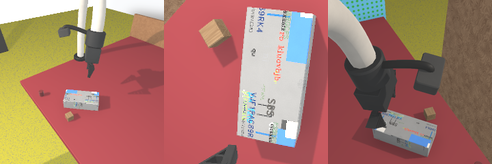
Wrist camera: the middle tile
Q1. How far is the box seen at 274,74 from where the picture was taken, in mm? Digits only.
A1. 256

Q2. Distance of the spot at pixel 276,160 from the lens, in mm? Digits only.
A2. 333

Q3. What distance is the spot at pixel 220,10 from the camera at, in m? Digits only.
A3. 0.309

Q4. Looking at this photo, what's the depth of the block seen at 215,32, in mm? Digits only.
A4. 290

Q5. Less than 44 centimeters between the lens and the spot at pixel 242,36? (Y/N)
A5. Y

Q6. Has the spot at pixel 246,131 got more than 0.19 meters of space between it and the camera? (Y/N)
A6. Y

